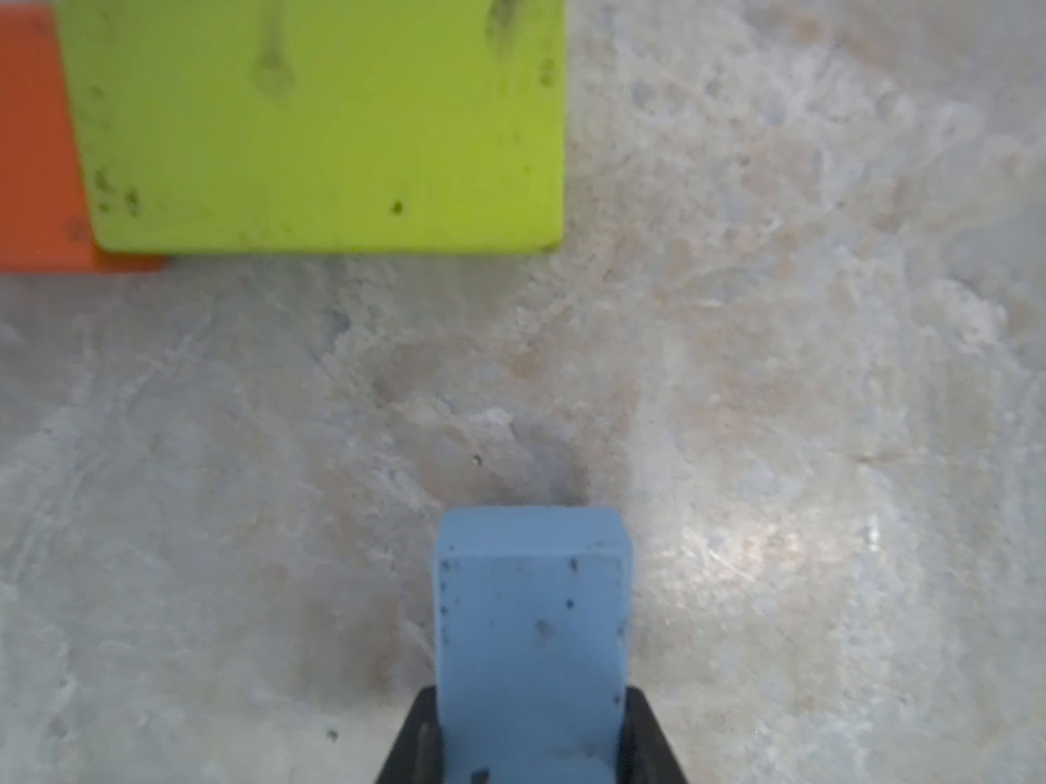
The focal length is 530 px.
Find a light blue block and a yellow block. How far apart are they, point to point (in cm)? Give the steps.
Light blue block: pixel (534, 568), depth ≈ 7.3 cm
Yellow block: pixel (332, 112), depth ≈ 6.6 cm
Difference across the image ≈ 6.0 cm
Depth difference = 7.3 - 6.6 = 0.7 cm
Total distance = √(difference across the image² + depth difference²) = √(6.0² + 0.7²) = 6.0 cm
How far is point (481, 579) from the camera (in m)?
0.07
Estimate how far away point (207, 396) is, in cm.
9.0
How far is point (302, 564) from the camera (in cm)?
9.7
